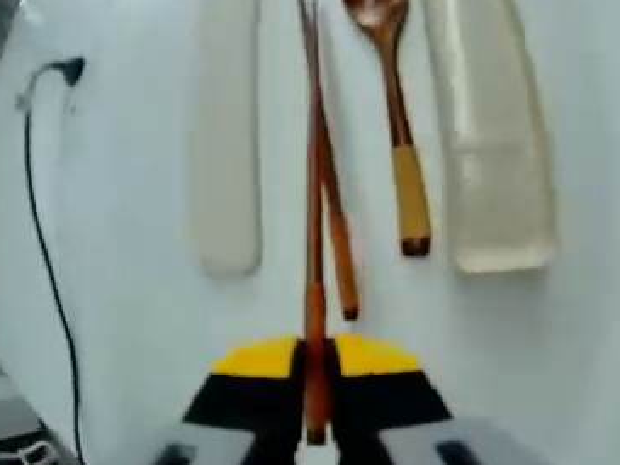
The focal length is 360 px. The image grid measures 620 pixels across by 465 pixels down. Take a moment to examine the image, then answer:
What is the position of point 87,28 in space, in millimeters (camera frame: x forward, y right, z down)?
(333, -291, -249)

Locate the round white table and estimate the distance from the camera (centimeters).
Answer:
(138, 287), 26.9 centimeters

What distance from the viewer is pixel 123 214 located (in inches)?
10.89

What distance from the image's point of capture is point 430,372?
0.568 feet

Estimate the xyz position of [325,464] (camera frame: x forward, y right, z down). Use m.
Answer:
(0.200, 0.009, 0.156)

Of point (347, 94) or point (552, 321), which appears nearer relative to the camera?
point (552, 321)

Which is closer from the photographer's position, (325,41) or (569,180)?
(569,180)

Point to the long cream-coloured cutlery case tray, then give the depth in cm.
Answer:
(481, 100), 15.7 cm

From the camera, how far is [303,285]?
20.4 centimetres

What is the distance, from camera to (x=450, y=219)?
0.167 metres

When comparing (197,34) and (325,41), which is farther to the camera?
(197,34)

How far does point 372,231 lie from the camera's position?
0.611 ft

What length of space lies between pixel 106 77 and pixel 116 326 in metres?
0.249

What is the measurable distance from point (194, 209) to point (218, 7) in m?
0.159

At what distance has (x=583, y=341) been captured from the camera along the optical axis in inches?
5.41

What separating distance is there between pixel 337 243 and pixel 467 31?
0.138 meters

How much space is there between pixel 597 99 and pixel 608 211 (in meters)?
0.059

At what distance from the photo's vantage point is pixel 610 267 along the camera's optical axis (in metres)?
0.131

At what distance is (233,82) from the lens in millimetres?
223
